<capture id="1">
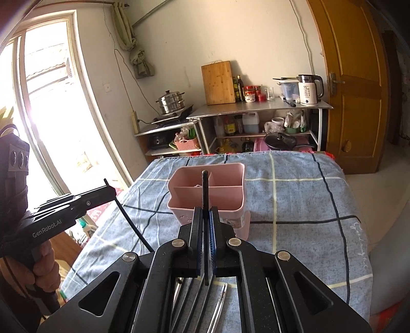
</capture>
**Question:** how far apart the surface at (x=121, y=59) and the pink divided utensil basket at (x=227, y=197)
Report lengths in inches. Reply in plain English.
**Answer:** The distance of the surface at (x=121, y=59) from the pink divided utensil basket at (x=227, y=197) is about 71.0 inches.

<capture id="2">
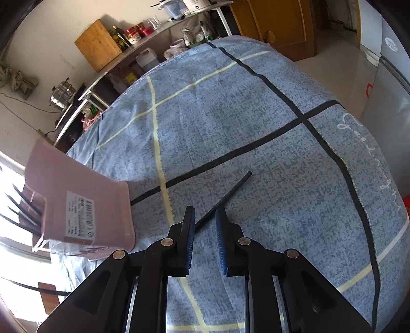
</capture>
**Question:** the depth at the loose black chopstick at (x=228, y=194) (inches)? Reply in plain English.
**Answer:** The z-distance from the camera to the loose black chopstick at (x=228, y=194) is 5.3 inches.

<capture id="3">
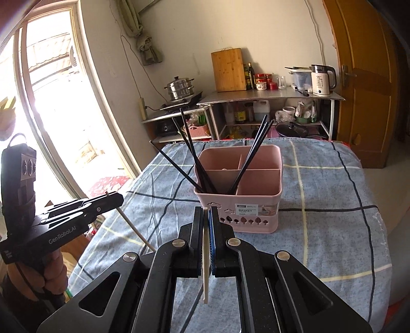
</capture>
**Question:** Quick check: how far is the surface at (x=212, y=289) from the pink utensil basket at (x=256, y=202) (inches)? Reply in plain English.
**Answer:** The segment joining the surface at (x=212, y=289) and the pink utensil basket at (x=256, y=202) has a length of 6.7 inches.

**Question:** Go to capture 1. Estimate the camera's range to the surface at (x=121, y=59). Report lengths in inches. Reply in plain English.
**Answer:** From the look of it, the surface at (x=121, y=59) is 46.8 inches from the camera.

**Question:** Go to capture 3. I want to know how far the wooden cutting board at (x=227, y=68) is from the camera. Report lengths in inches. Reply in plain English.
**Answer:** Seen from the camera, the wooden cutting board at (x=227, y=68) lies at a depth of 50.4 inches.

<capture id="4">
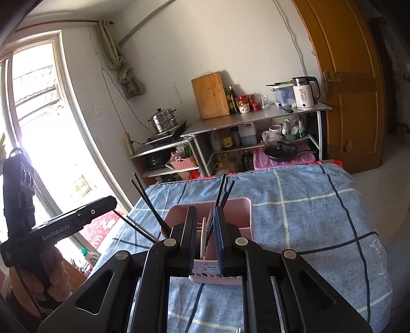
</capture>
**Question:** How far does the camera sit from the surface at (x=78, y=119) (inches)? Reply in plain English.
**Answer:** Along the camera's viewing axis, the surface at (x=78, y=119) is 40.8 inches out.

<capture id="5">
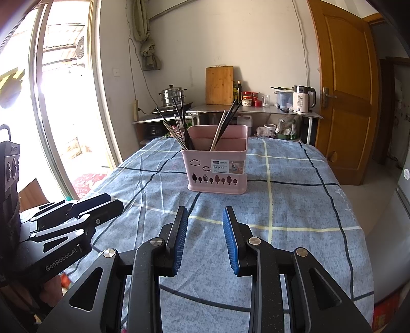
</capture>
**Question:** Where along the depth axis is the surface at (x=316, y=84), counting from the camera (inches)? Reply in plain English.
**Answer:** The depth of the surface at (x=316, y=84) is 46.2 inches.

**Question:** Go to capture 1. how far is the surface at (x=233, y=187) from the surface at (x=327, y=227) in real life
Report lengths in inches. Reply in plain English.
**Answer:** Between the surface at (x=327, y=227) and the surface at (x=233, y=187), the distance is 9.4 inches.

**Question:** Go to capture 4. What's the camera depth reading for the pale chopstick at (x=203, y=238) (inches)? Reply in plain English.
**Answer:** From the lens, the pale chopstick at (x=203, y=238) is about 8.3 inches away.

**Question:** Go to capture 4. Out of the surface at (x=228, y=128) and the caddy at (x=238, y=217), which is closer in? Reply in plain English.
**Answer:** Looking at the surface at (x=228, y=128) and the caddy at (x=238, y=217), what sits nearer the lens is the caddy at (x=238, y=217).

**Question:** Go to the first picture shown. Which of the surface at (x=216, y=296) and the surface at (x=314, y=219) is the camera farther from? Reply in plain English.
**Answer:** Between the surface at (x=216, y=296) and the surface at (x=314, y=219), the one lying at greater depth is the surface at (x=314, y=219).

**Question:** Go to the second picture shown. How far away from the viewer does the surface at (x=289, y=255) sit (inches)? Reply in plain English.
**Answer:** The surface at (x=289, y=255) sits 2.5 inches from the camera.

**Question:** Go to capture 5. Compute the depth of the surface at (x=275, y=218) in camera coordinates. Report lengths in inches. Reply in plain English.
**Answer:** The surface at (x=275, y=218) sits 11.1 inches from the camera.

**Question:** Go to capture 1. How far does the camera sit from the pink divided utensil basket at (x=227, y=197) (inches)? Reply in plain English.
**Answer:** The camera is separated from the pink divided utensil basket at (x=227, y=197) by 11.6 inches.

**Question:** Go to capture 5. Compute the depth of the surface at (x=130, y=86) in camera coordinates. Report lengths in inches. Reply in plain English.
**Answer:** The surface at (x=130, y=86) has a depth from the camera of 54.2 inches.

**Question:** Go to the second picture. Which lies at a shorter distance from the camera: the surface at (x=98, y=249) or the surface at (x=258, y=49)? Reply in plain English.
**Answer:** Of the surface at (x=98, y=249) and the surface at (x=258, y=49), the lower depth value goes to the surface at (x=98, y=249).

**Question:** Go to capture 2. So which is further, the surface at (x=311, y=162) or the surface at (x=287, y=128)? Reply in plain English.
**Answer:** Of the two, the surface at (x=311, y=162) and the surface at (x=287, y=128), the farther is the surface at (x=287, y=128).

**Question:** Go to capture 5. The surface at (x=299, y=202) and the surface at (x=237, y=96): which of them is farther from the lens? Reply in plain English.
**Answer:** As for the surface at (x=299, y=202) and the surface at (x=237, y=96), the farther away is the surface at (x=237, y=96).

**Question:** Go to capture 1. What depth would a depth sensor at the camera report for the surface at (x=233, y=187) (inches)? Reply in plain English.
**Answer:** The distance between the lens and the surface at (x=233, y=187) is 11.1 inches.

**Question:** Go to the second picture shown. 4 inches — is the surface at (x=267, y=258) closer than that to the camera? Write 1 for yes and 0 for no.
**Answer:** 1

